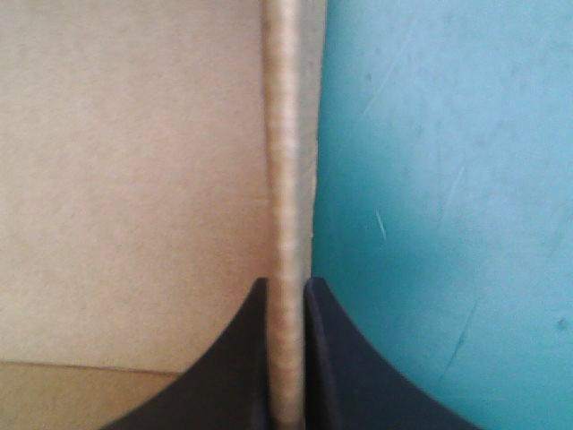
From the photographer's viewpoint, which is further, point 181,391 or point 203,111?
point 203,111

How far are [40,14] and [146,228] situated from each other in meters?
0.09

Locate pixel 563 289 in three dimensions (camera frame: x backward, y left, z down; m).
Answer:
(-0.165, -0.103, 0.035)

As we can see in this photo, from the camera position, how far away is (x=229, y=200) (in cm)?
17.3

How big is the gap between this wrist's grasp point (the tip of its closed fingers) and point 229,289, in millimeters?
62

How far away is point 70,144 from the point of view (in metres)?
0.18

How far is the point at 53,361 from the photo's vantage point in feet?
0.65

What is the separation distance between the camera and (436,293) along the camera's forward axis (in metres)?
0.17

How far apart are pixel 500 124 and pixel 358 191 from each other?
57 millimetres

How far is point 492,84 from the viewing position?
6.36 inches

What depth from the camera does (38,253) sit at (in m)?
0.19

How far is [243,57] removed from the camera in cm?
16.3

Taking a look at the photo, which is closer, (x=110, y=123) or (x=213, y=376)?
(x=213, y=376)

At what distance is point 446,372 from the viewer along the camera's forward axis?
6.92 inches

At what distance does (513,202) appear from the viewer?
165 mm

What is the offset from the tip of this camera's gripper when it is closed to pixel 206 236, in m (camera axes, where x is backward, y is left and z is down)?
(-0.055, 0.033, -0.015)

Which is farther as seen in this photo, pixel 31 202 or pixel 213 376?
pixel 31 202

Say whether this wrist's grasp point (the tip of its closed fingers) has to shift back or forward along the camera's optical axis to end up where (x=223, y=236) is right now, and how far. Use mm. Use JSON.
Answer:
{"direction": "forward", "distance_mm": 54}

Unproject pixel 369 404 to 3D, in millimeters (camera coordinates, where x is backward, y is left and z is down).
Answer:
(-66, -12, 31)

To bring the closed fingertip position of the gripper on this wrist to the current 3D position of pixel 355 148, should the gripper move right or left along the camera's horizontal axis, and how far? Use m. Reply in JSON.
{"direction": "right", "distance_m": 0.026}

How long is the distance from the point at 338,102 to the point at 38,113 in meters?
0.12

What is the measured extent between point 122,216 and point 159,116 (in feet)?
0.15

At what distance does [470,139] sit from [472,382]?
0.311ft

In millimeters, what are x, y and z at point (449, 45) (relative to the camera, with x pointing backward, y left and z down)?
(-162, -60, -54)

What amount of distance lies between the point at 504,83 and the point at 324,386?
0.14 m
